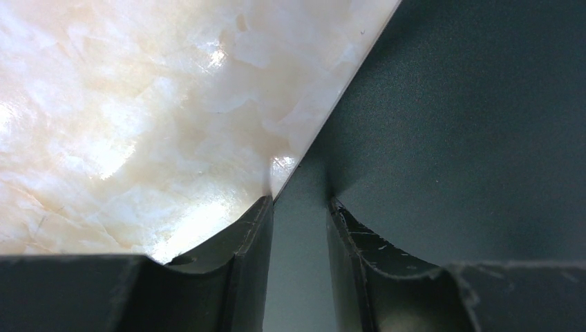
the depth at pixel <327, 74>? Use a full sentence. The picture puts pixel <327, 74> at a depth of 11.4 cm.
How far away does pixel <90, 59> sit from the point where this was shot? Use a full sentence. The camera's distance to pixel <90, 59> comes out to 10.7 cm.
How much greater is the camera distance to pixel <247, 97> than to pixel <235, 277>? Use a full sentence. The depth of pixel <247, 97> exceeds that of pixel <235, 277> by 5.4 cm.
